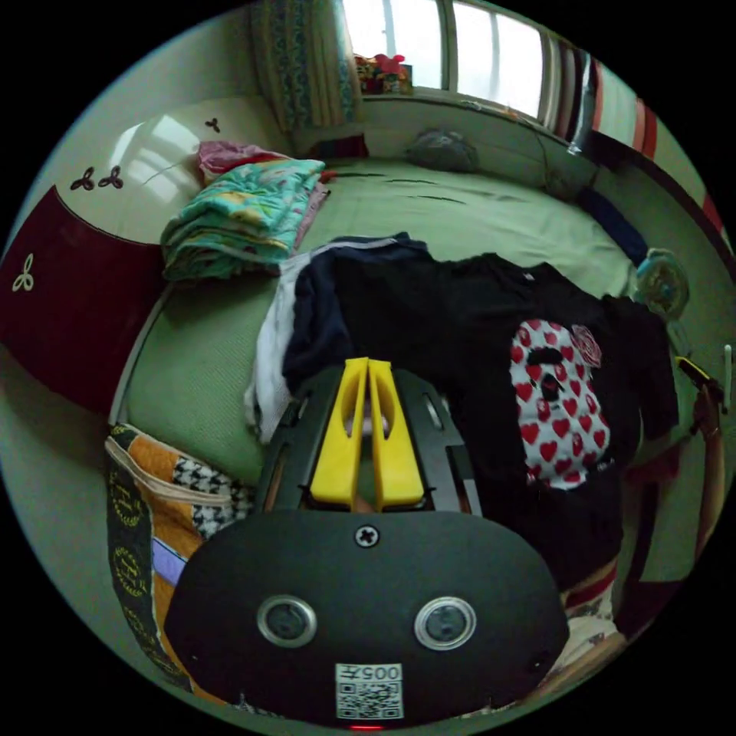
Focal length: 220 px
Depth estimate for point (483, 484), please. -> About 0.259 m.
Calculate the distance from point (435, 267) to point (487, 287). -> About 0.131 m.
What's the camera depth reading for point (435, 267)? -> About 0.349 m.
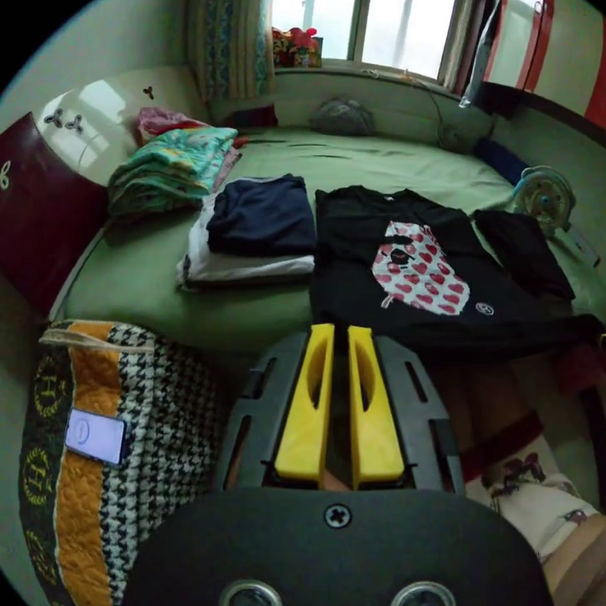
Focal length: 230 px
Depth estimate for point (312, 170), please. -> About 0.843 m.
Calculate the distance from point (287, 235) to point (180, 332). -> About 0.297 m.
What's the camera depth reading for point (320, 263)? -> About 0.491 m.
